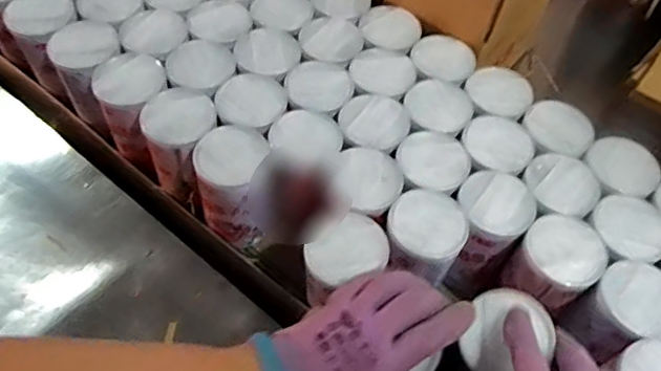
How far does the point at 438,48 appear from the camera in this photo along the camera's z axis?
1.947 ft

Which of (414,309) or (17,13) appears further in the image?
(17,13)

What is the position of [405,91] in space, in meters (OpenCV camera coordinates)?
(0.071, -0.089, 0.561)

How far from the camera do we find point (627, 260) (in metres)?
0.469

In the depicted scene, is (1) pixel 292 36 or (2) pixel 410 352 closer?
(2) pixel 410 352

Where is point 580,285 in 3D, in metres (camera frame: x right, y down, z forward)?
(0.196, 0.079, 0.466)

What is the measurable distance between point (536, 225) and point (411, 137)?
5.09 inches

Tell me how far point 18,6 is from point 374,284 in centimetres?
44.2

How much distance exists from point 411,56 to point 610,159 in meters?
0.208

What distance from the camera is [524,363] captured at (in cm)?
37.3

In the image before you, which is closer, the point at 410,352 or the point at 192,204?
the point at 410,352

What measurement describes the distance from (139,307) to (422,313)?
0.303 meters

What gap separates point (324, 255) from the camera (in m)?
0.446

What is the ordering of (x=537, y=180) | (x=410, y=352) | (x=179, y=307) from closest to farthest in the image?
(x=410, y=352) < (x=537, y=180) < (x=179, y=307)

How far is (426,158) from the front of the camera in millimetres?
515

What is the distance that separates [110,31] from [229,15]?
11.4 centimetres

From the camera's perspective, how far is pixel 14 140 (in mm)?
1026

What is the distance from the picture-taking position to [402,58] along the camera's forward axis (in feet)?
1.920

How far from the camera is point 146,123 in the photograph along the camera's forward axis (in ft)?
1.651

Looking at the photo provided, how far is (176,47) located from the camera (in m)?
0.561

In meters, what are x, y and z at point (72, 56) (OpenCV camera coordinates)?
(-0.236, -0.119, 0.545)

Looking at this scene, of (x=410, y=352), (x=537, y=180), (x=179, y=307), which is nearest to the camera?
(x=410, y=352)

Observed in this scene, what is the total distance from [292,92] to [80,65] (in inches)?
7.61
